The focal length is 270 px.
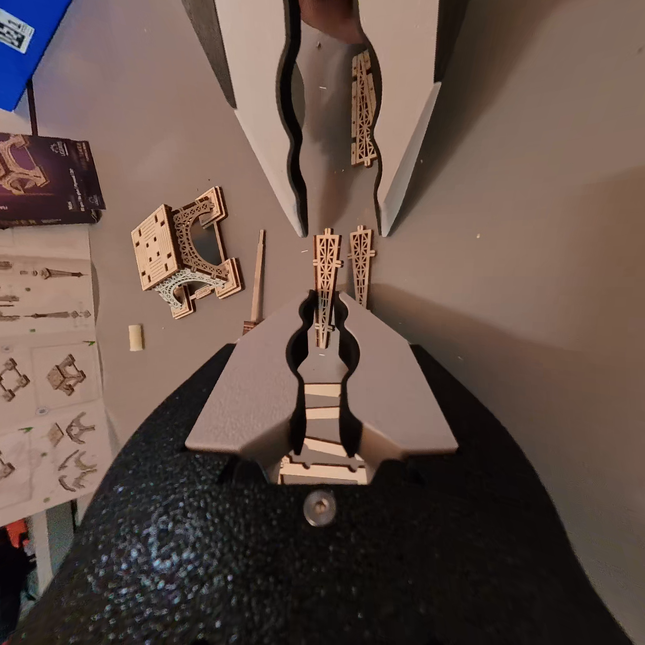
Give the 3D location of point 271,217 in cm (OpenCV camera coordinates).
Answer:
(-3.5, -7.3, 18.8)

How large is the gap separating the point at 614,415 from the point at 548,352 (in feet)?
0.105

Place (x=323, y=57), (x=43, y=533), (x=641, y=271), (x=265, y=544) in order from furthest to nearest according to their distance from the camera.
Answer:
1. (x=43, y=533)
2. (x=323, y=57)
3. (x=641, y=271)
4. (x=265, y=544)

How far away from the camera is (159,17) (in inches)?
9.28

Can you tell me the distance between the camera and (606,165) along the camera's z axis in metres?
0.108

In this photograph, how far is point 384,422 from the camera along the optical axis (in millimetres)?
70

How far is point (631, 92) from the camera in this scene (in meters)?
0.104

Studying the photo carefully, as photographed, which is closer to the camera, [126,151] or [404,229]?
[404,229]

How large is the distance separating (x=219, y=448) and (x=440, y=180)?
150mm

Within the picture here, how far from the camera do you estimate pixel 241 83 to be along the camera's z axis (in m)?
0.107

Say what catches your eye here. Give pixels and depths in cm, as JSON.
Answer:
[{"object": "small cream cylinder", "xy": [135, 337], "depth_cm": 26.3}, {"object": "dark box", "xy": [42, 181], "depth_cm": 27.4}, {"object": "instruction sheet", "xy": [45, 349], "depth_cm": 28.2}]

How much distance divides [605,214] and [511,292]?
0.140ft

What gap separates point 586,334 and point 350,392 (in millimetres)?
109

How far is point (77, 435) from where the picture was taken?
0.282 meters

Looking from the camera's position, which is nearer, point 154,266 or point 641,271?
point 641,271

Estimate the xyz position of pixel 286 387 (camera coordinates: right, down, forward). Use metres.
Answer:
(-0.011, 0.019, 0.080)

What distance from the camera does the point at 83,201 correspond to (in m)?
0.287

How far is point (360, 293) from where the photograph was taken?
157 millimetres
